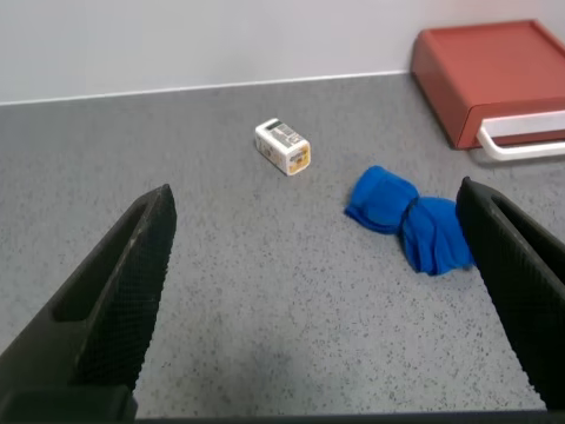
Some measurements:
Operator: Estimate the true distance between point x=200, y=18 and point x=210, y=40.
Robot: 37mm
Operator: Find the depth of point x=210, y=40.
Robot: 633mm
Operator: Estimate the extra distance from the camera to point x=351, y=67 compared with point x=80, y=297.
Robot: 595mm
Operator: Give the 3D distance separating point x=80, y=297 and point x=545, y=41.
Robot: 734mm
Operator: How much farther into the scene does point x=200, y=18 lie than point x=204, y=219?
Robot: 113mm
Operator: Which of these is closer to the viewer: point x=545, y=41 or point x=123, y=328?
Robot: Point x=123, y=328
Operator: How much is the distance from point x=123, y=328 to point x=351, y=67?
Robot: 675mm
